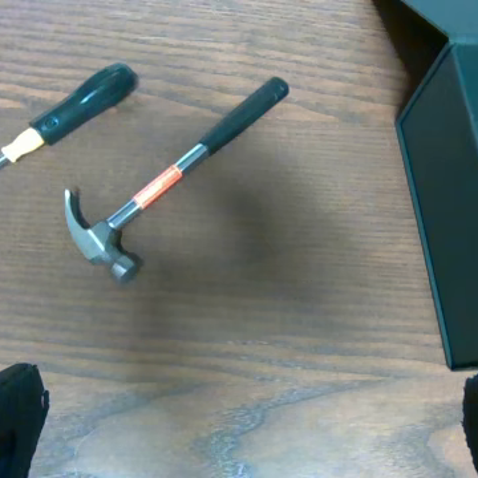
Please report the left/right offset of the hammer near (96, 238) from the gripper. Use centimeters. Left: 9.4 centimeters
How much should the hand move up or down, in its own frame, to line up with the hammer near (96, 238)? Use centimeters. Down: 3.9 centimeters
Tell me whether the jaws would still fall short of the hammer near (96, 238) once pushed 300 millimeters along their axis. Nope
